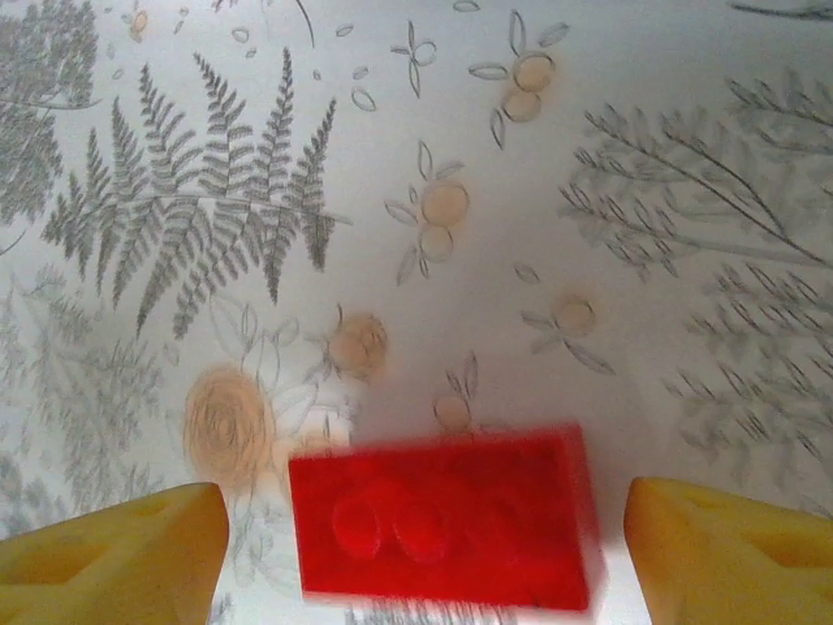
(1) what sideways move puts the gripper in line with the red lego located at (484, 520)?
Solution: right: 1.1 cm
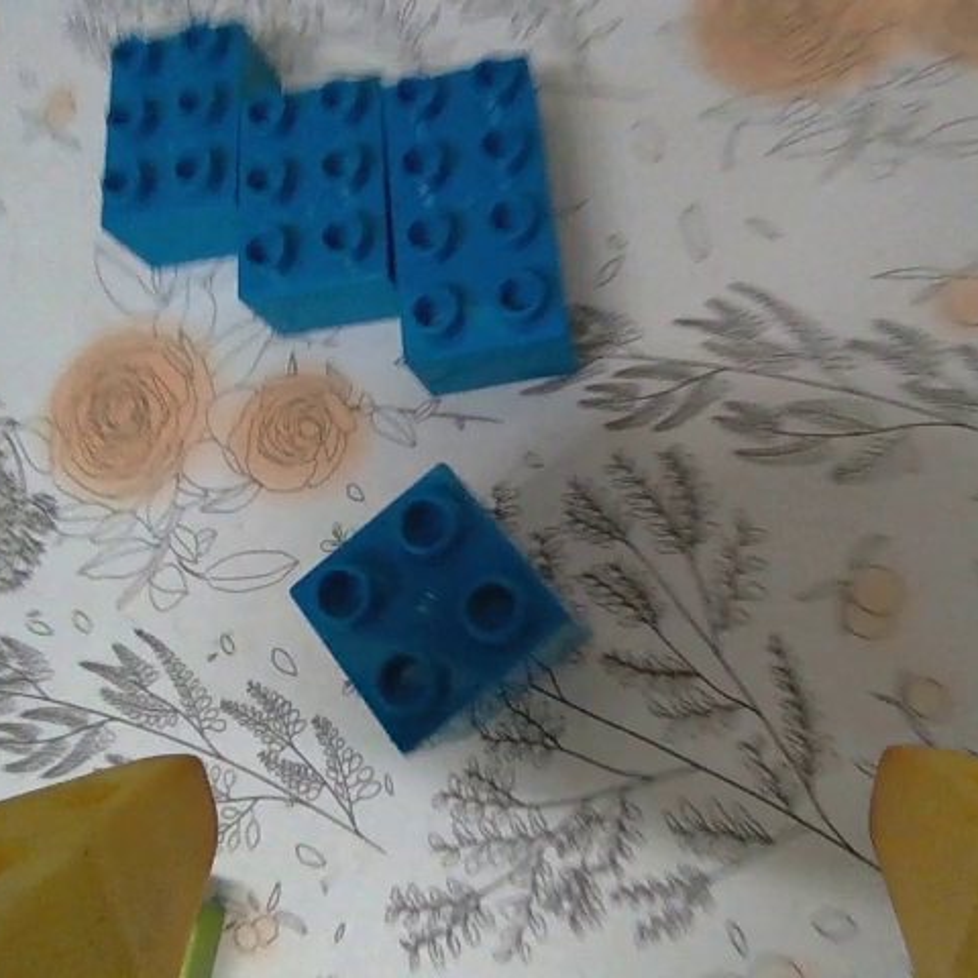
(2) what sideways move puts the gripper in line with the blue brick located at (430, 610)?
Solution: left: 1.6 cm
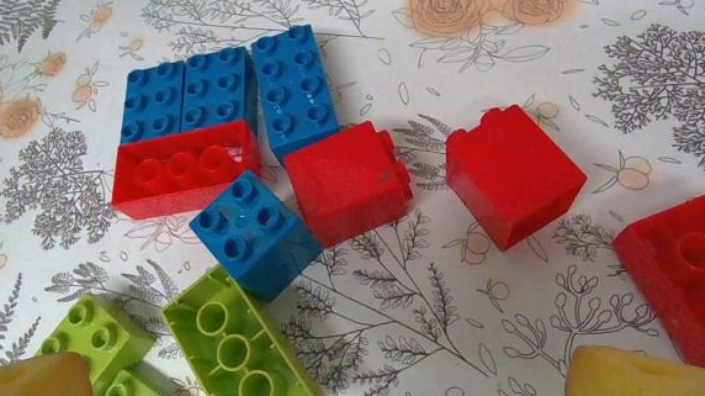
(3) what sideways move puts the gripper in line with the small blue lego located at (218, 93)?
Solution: left: 5.0 cm
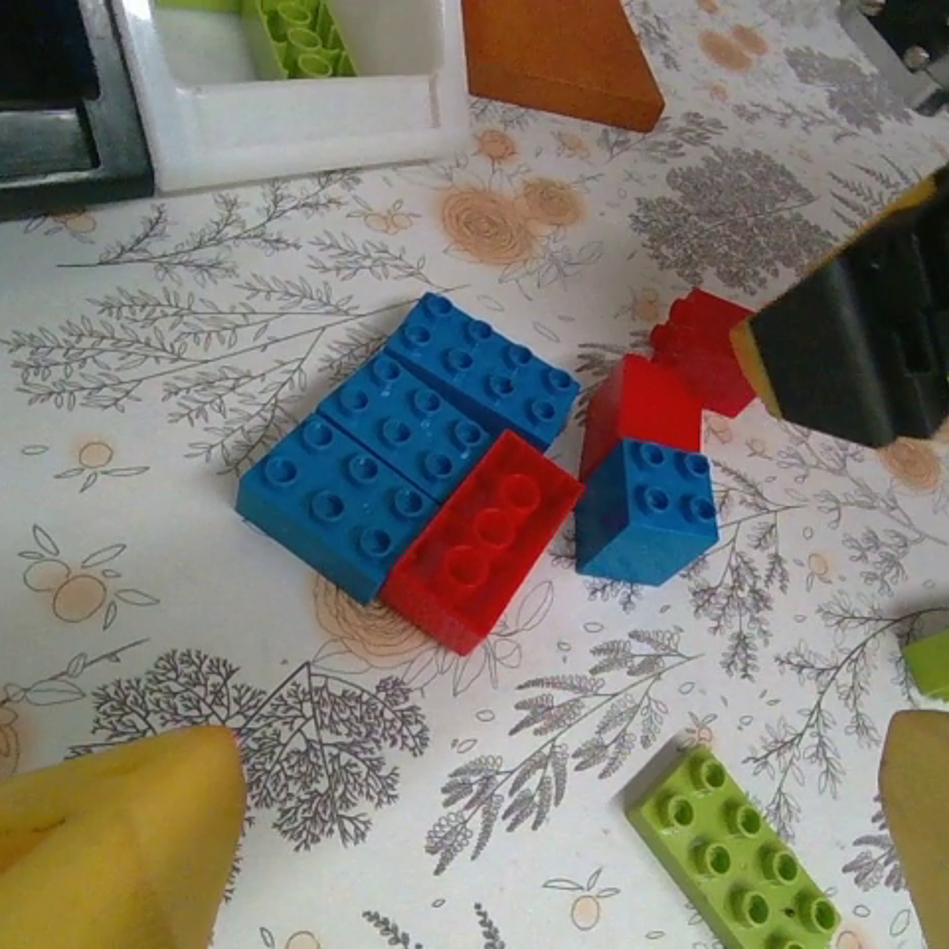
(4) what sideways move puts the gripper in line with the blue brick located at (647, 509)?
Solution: right: 2.8 cm
